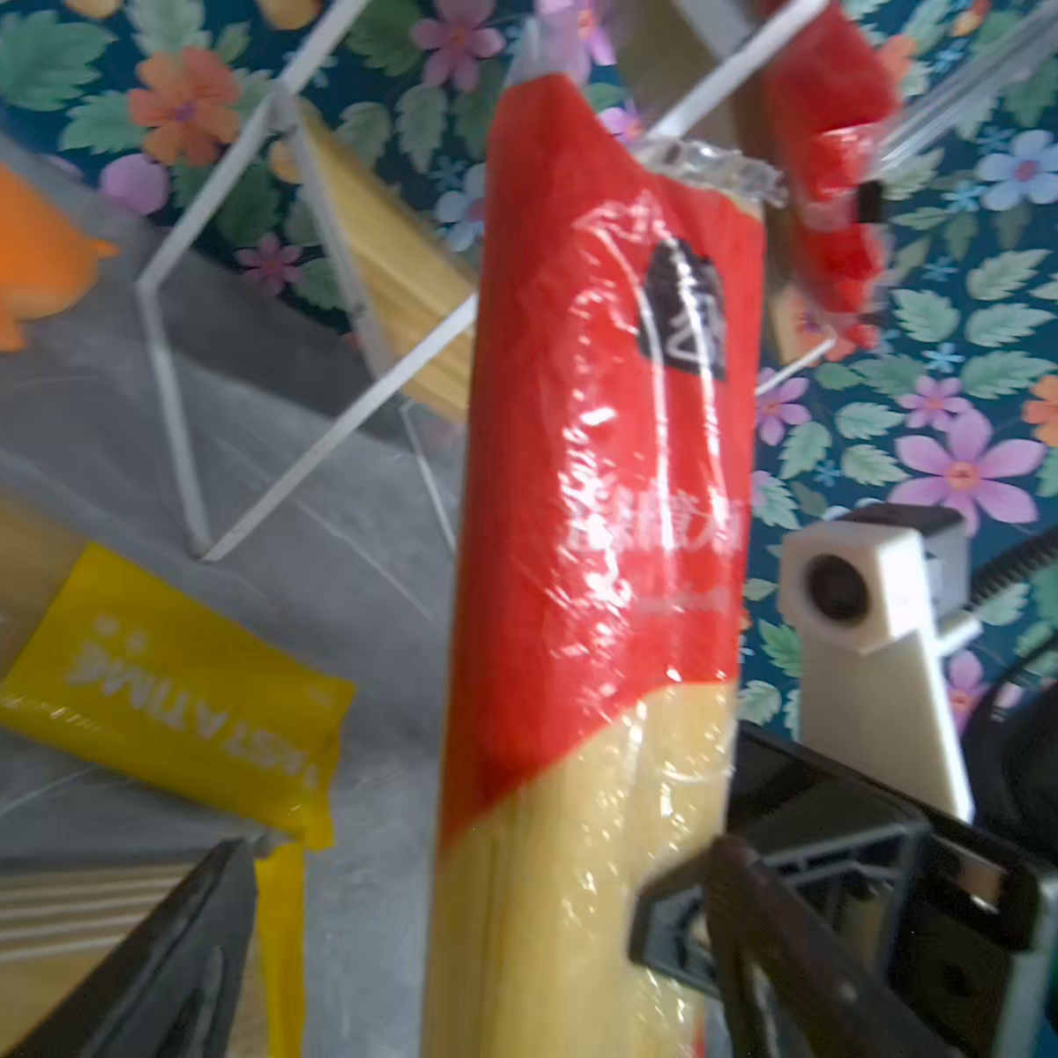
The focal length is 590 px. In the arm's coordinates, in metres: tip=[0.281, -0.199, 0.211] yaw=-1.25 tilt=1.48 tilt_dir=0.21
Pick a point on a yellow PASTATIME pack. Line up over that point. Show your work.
Yellow PASTATIME pack: at (142, 685)
Spot straight below the gripper: below the image
Error right in the image ≈ -0.018 m
Error up in the image ≈ 0.123 m
Image right, in the arm's axes = (cos(yaw), sin(yaw)) = (cos(-1.25), sin(-1.25)) = (0.315, -0.949)
Image up, in the arm's axes = (-sin(yaw), cos(yaw)) = (0.949, 0.315)
Move = error right × image right + error up × image up = -0.018 × (0.315, -0.949) + 0.123 × (0.949, 0.315) = (0.111, 0.056) m
Target = tip + move = (0.281, -0.199) + (0.111, 0.056) = (0.392, -0.143) m
Length of the move = √(0.111² + 0.056²) = 0.124 m
Lined up already (within 0.02 m)? 0.124 ≥ 0.02, so no
